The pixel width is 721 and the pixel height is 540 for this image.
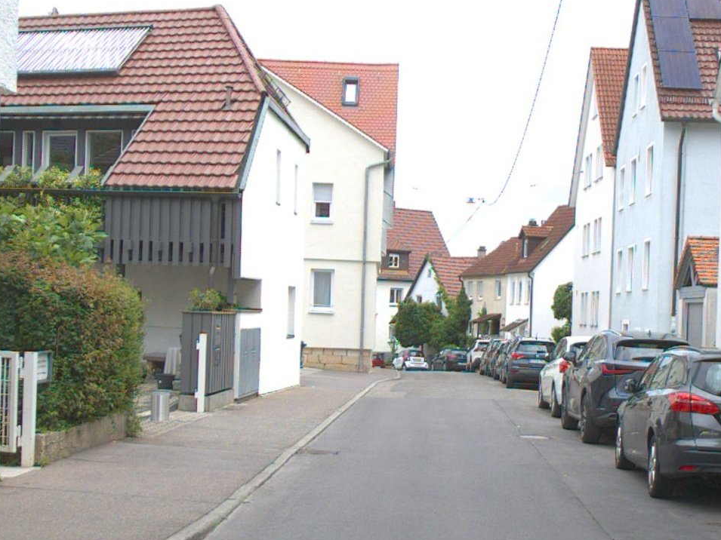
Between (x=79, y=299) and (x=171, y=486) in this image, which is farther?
(x=79, y=299)

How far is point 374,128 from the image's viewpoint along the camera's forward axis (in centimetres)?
4916

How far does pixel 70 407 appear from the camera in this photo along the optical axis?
42.3 ft

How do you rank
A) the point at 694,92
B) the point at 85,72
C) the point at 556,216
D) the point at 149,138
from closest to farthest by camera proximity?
the point at 149,138, the point at 85,72, the point at 694,92, the point at 556,216

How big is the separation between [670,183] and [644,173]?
3416 millimetres

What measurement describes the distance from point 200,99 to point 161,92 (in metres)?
1.04

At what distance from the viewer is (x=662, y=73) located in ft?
118

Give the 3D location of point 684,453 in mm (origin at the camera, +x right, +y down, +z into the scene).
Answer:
(3058, 1652, 11356)

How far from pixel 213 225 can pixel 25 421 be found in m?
11.0

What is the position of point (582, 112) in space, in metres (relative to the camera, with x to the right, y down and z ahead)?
(9.42, -6.35, 51.79)

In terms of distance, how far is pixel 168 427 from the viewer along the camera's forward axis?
694 inches

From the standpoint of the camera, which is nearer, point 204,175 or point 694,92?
point 204,175

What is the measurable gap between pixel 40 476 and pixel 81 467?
0.80m

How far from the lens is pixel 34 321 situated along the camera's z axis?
42.0 feet

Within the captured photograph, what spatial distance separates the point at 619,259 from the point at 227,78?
20911 millimetres

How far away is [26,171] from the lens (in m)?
24.6

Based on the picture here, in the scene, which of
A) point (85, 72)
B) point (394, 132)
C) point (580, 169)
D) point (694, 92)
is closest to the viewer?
point (85, 72)

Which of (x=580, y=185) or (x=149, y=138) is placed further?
(x=580, y=185)

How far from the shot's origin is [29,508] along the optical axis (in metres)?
9.31

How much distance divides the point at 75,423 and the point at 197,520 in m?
4.31

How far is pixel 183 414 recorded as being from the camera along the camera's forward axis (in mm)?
20031

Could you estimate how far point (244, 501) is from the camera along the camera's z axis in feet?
35.1

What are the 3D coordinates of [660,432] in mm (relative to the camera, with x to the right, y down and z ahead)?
(2921, 1507, 11713)
